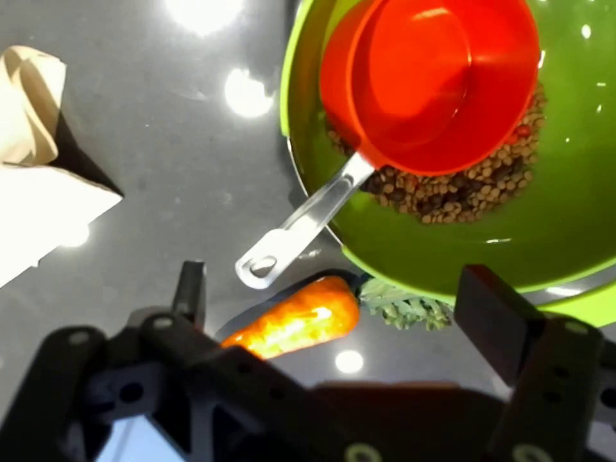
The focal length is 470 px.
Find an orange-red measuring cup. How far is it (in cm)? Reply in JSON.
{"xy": [433, 70], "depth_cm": 25.6}
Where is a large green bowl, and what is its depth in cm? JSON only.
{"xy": [600, 167], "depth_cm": 24.6}
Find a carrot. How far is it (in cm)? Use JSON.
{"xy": [310, 315], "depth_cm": 30.6}
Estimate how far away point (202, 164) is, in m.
0.31
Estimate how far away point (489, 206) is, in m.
0.27
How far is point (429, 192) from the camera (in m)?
0.27
